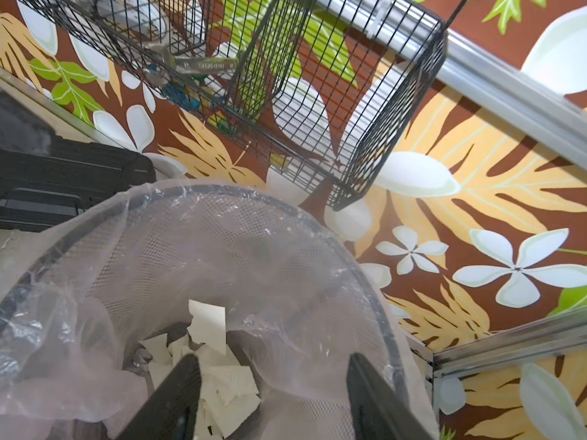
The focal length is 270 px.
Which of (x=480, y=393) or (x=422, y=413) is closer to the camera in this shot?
(x=422, y=413)

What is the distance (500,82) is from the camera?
0.25m

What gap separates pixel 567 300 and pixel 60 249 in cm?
56.2

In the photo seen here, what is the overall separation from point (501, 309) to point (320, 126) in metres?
0.38

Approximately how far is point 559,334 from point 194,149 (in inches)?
24.07

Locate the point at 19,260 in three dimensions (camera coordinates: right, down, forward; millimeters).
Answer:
(-146, 20, 134)

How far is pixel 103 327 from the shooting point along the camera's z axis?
0.572 feet

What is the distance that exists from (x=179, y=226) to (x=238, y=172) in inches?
10.96

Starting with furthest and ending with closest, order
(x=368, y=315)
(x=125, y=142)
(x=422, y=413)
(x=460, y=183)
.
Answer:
(x=125, y=142) → (x=460, y=183) → (x=368, y=315) → (x=422, y=413)

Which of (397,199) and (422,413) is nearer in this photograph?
(422,413)

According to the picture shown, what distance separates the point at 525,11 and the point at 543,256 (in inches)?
10.69

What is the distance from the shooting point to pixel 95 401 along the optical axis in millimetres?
140

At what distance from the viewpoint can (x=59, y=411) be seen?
126 millimetres

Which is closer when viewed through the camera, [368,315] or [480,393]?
[368,315]

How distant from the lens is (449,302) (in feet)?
1.57

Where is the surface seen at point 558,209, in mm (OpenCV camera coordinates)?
(293, -11, 325)

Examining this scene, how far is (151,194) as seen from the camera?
18.4 centimetres

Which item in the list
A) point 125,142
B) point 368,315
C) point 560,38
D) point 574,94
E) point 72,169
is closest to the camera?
point 368,315

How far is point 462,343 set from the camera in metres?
0.53

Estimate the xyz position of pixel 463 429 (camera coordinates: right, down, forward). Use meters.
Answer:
(0.282, 0.326, 0.484)

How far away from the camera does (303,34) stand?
298 mm

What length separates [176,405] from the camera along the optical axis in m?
0.07

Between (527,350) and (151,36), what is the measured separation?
25.14 inches
